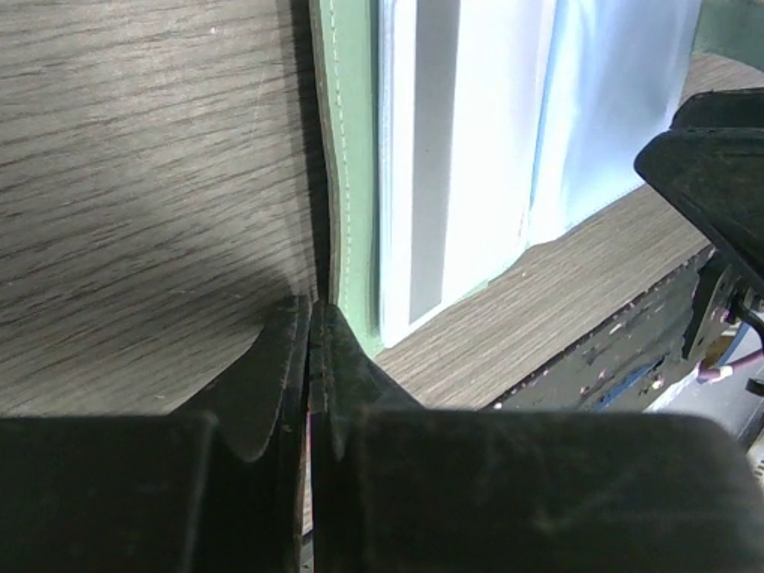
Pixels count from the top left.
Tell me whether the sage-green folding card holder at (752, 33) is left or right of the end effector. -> right
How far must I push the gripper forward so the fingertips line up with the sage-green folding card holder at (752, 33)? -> 0.104m
